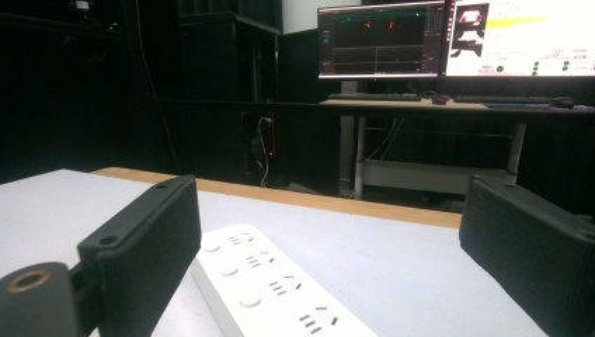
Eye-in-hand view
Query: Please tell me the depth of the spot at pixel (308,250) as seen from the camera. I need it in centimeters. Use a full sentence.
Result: From the lens, the spot at pixel (308,250) is about 33.5 centimeters away.
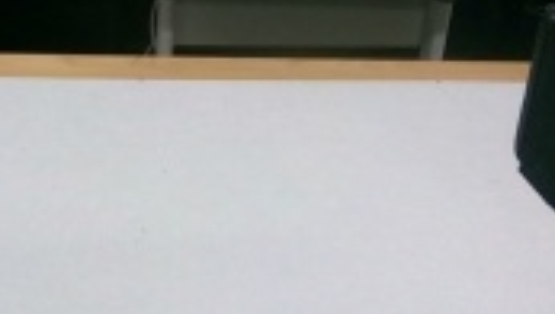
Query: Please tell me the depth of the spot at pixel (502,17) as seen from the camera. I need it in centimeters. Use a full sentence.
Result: From the lens, the spot at pixel (502,17) is about 234.3 centimeters away.
